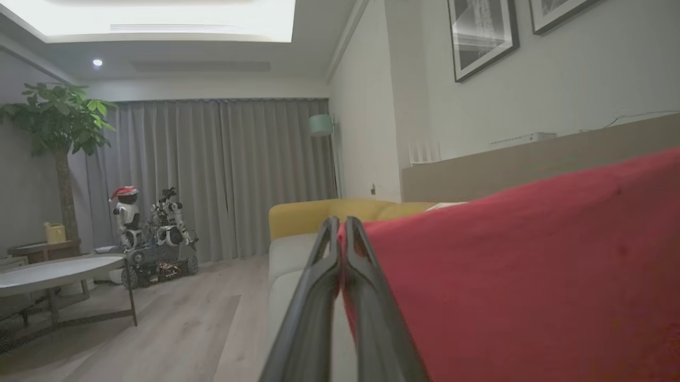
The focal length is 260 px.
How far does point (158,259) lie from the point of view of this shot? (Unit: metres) 2.647 m
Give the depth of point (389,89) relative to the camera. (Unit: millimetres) 1845 mm
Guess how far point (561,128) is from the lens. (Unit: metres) 1.012 m
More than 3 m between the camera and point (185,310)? nope
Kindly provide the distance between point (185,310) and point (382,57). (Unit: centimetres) 234.7 cm
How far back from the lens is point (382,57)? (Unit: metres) 1.901 m
